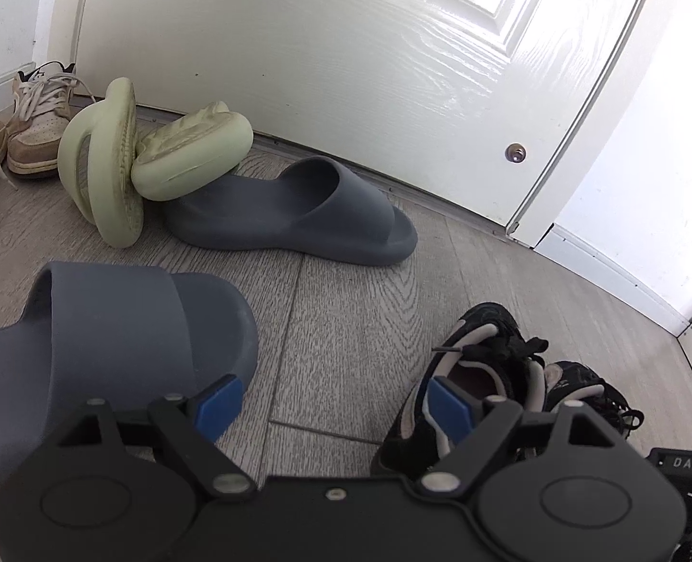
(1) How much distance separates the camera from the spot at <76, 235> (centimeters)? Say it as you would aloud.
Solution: Twenty-five centimetres.
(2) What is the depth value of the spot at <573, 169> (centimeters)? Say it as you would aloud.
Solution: Forty-seven centimetres.
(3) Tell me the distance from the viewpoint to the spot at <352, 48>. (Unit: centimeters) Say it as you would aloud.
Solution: Forty centimetres.
